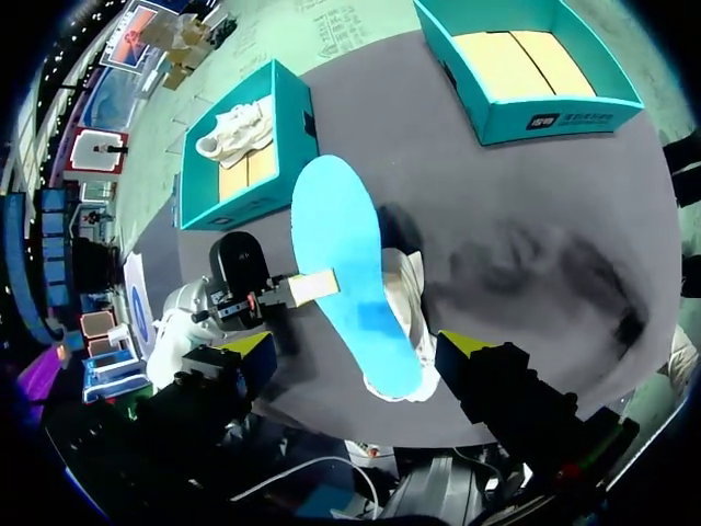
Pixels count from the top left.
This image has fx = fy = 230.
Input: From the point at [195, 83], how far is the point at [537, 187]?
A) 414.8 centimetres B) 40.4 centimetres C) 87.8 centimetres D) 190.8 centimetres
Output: A
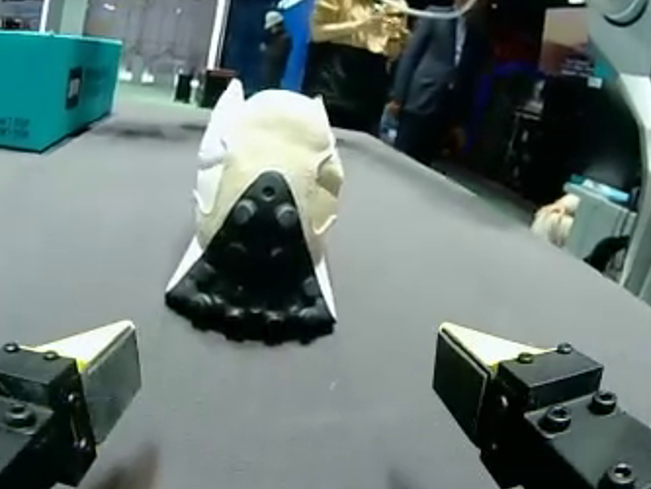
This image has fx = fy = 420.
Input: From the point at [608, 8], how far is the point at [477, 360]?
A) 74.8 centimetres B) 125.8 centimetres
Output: A
